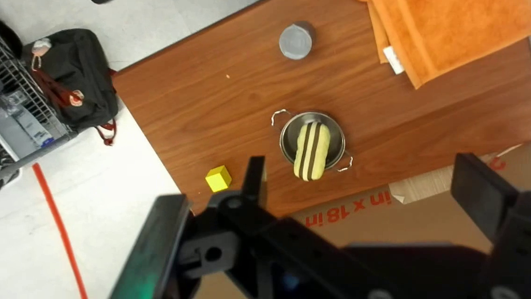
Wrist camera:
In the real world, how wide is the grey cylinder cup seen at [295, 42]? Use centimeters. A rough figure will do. 4 cm
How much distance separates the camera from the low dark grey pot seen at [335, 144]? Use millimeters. 532 mm
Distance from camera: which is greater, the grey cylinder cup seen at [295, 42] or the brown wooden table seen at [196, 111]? the brown wooden table
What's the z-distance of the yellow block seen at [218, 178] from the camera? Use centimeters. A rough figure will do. 58 cm
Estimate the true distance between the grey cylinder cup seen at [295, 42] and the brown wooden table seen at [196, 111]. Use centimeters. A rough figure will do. 22 cm
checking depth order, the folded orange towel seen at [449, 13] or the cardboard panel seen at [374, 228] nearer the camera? the folded orange towel
